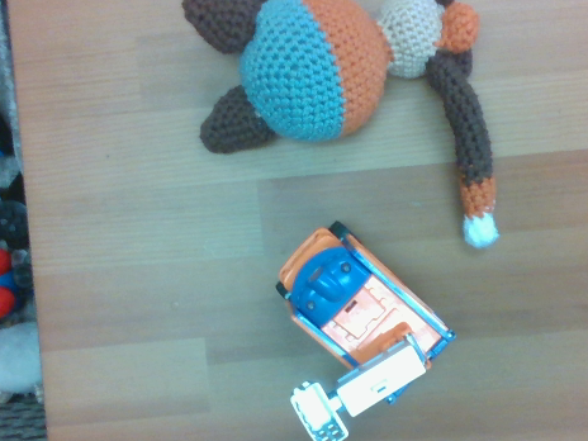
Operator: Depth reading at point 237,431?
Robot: 44.3 centimetres.
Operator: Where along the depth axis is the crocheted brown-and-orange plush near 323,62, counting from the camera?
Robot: 37.9 centimetres.
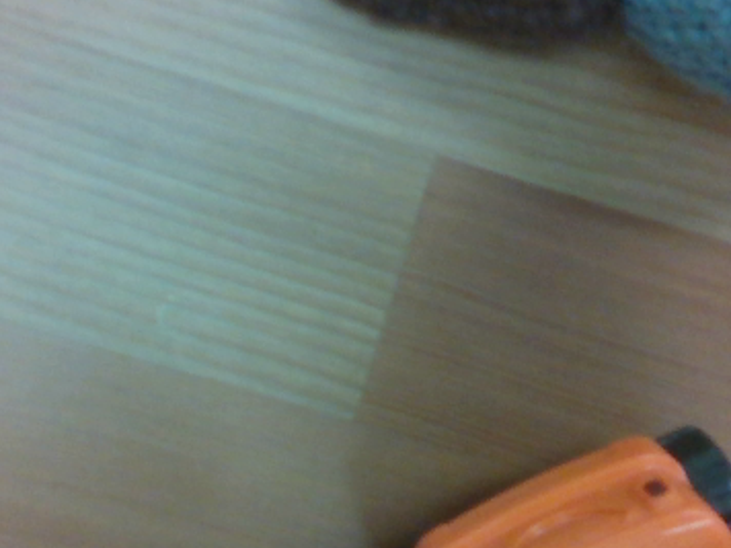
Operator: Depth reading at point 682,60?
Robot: 17.2 centimetres.
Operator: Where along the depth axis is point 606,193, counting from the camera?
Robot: 20.0 centimetres.
